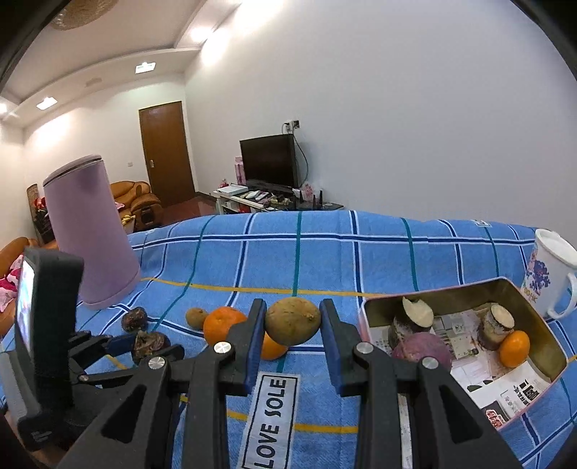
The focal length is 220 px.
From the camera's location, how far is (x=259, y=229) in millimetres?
322

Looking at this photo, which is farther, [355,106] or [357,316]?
[355,106]

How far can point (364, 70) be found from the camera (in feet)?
3.23

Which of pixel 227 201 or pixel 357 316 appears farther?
pixel 227 201

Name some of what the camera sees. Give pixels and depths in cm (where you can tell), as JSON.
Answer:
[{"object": "brown fruit", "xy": [293, 320], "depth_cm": 10.5}, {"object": "tin", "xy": [541, 325]}]

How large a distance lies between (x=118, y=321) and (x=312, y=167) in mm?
1678

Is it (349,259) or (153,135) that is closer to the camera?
(349,259)

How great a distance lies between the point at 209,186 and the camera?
11.691 ft

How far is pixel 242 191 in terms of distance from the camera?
2.15m

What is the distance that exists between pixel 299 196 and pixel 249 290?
54.90 inches

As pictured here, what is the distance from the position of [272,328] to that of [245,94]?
2.54m

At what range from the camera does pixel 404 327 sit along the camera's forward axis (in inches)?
6.47

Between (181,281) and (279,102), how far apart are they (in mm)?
1883

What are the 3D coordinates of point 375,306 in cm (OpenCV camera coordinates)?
(7.7, 5.3, 18.6)

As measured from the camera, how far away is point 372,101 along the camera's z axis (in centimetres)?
106.7

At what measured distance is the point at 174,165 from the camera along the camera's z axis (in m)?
3.69

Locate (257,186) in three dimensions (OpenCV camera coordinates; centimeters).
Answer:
(-32.7, -61.1, 209.7)

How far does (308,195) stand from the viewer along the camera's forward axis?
1.58 m
